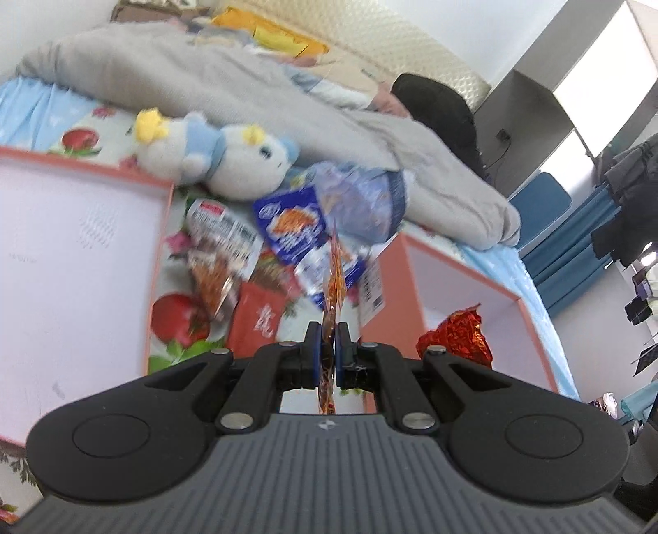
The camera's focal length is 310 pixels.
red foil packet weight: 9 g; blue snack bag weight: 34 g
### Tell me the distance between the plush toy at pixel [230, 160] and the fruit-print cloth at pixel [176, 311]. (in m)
0.215 m

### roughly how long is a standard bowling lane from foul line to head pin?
60 feet, about 18 m

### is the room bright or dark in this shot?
bright

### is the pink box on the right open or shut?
open

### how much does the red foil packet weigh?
9 g

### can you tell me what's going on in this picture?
a black gripper is holding a shiny wrapper over a messy bed with snack packets, a pink box and its lid, plush toys and a grey blanket.

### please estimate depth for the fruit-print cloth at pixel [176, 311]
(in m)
0.298 m

